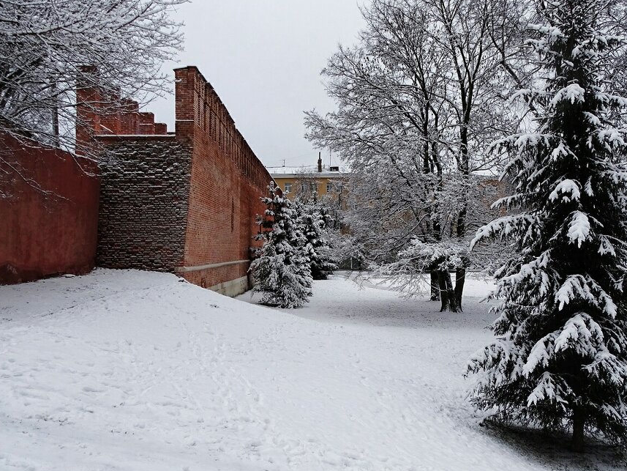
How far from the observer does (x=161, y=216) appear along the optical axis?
1170 centimetres

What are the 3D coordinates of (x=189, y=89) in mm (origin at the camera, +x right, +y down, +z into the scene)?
(-3028, -3597, 11790)

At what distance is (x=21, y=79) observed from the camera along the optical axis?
6.99m

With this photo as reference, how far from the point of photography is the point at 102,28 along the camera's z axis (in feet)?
20.3

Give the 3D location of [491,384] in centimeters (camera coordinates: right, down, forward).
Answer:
(240, 201, 602)

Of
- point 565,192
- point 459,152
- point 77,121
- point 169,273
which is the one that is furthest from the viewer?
point 459,152

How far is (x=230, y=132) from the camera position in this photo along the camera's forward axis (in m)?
16.9

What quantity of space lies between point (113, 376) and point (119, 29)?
4.54 m

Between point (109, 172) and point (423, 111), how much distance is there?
1013 centimetres

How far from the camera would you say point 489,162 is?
1367 cm

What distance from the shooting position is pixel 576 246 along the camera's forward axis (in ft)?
18.7

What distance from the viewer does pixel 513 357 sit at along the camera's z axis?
5.88 metres

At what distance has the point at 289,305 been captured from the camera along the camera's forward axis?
17789 mm

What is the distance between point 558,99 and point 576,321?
2.78 metres

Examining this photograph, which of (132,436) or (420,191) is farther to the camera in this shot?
(420,191)

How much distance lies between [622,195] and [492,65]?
10871 mm

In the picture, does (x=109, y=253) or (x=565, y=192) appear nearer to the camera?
(x=565, y=192)

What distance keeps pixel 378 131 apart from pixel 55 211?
9.83 meters

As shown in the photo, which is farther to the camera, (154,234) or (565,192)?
(154,234)

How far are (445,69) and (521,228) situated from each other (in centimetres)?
1149

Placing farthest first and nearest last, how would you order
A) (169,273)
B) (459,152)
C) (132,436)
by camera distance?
(459,152) → (169,273) → (132,436)

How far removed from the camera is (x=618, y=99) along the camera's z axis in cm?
563

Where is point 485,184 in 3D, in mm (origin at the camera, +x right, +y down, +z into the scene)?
(5636, -1655, 14609)
